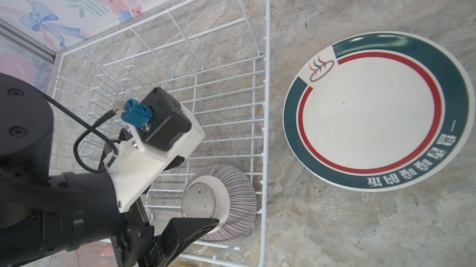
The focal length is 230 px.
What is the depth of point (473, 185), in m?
0.233
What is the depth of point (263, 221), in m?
0.207
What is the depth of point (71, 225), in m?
0.172
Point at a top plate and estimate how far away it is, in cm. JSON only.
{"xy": [378, 106], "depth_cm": 26.4}
